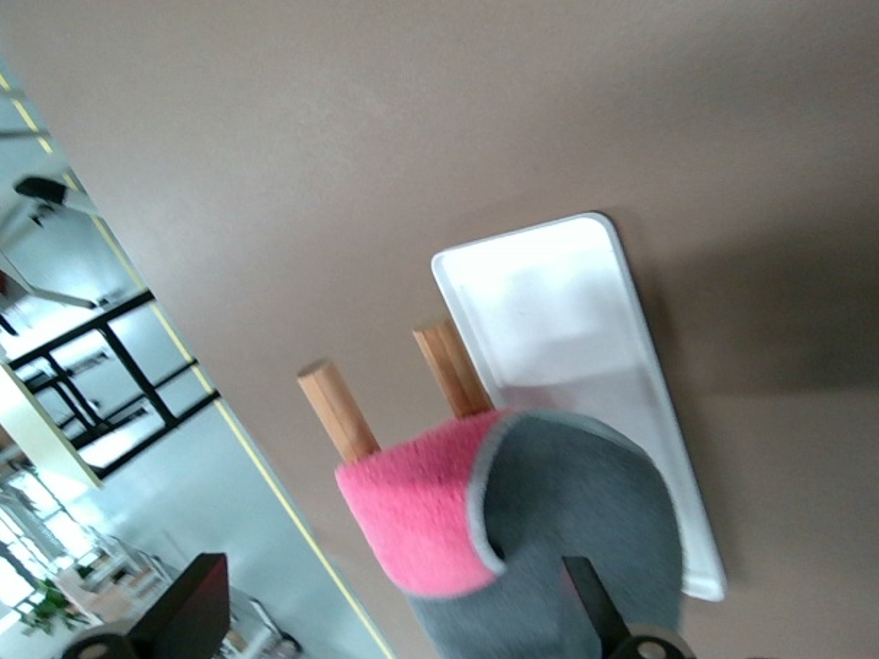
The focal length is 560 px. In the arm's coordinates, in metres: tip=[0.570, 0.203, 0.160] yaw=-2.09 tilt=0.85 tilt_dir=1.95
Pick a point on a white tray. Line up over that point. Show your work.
White tray: pixel (545, 310)
Going straight down, the gripper lands at: (457, 489)
Error right in the image ≈ -0.025 m (measured parallel to the ground, though from here the point appears right of the landing spot)
Error up in the image ≈ -0.010 m (measured parallel to the ground, though from here the point appears above the landing spot)
Image right, in the arm's axes = (cos(yaw), sin(yaw)) = (cos(-2.09), sin(-2.09)) = (-0.496, -0.868)
Image up, in the arm's axes = (-sin(yaw), cos(yaw)) = (0.868, -0.496)
Move = error right × image right + error up × image up = -0.025 × (-0.496, -0.868) + (-0.010) × (0.868, -0.496) = (0.004, 0.027) m
Goal = tip + move = (0.570, 0.203) + (0.004, 0.027) = (0.574, 0.230) m
Distance to move = √(0.004² + 0.027²) = 0.027 m
Lined up before moving (within 0.02 m)? 0.027 ≥ 0.02, so no
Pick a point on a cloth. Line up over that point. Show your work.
Cloth: pixel (545, 530)
Going straight down, the gripper lands at: (457, 489)
Error right in the image ≈ 0.024 m
Error up in the image ≈ -0.034 m
Image right, in the arm's axes = (cos(yaw), sin(yaw)) = (cos(-2.09), sin(-2.09)) = (-0.496, -0.868)
Image up, in the arm's axes = (-sin(yaw), cos(yaw)) = (0.868, -0.496)
Move = error right × image right + error up × image up = 0.024 × (-0.496, -0.868) + (-0.034) × (0.868, -0.496) = (-0.041, -0.004) m
Goal = tip + move = (0.570, 0.203) + (-0.041, -0.004) = (0.529, 0.199) m
Distance to move = √((-0.041)² + (-0.004)²) = 0.041 m
Lined up before moving (within 0.02 m)? 0.041 ≥ 0.02, so no
